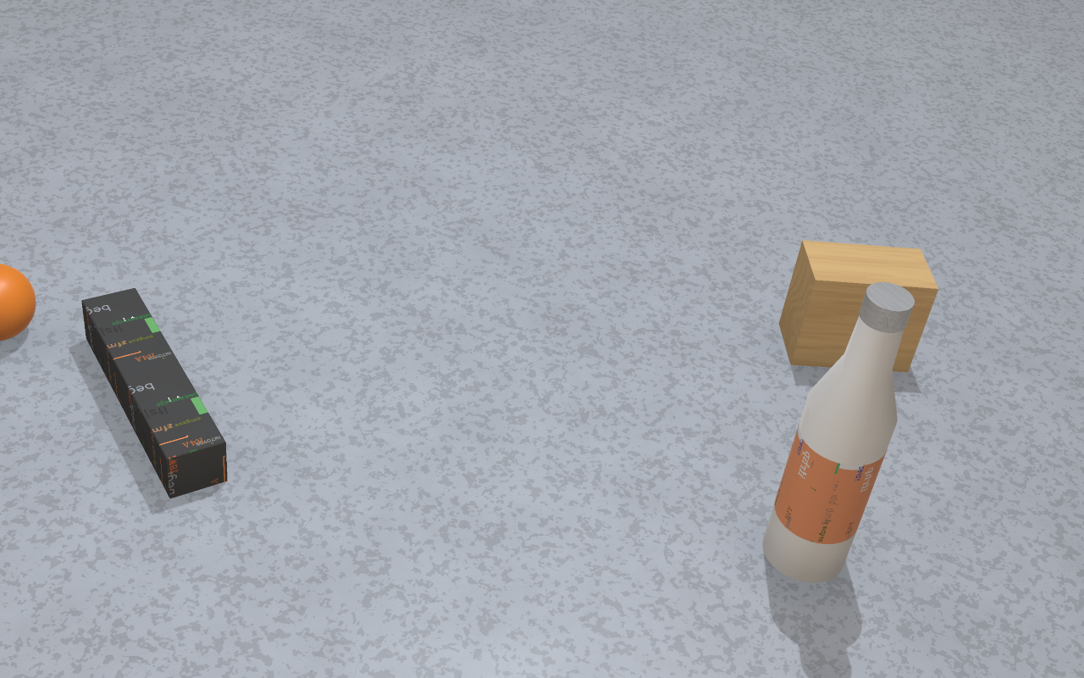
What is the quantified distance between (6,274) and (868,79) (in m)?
1.008

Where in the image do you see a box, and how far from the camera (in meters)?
(155, 393), 0.970 meters

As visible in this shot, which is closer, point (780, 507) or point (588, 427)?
point (780, 507)

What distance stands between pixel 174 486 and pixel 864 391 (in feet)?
1.555

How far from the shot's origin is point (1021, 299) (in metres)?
1.264

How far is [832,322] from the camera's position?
1119mm

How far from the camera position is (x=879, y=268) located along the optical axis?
1.115 meters

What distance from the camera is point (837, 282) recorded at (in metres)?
1.093

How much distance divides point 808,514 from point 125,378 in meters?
0.496

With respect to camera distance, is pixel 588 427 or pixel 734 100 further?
pixel 734 100

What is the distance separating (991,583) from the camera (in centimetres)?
97.2

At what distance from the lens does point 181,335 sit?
1.086 meters

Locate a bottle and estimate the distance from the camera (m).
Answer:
[839,445], 0.874 m

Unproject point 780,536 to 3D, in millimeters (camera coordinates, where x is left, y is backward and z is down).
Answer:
(-167, -944, 138)

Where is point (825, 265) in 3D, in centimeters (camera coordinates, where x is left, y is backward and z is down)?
(-23.3, -110.9, -6.0)

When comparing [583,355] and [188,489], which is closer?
[188,489]

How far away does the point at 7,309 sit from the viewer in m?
1.023

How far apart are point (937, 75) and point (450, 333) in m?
0.806

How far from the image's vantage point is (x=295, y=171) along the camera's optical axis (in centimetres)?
129.4
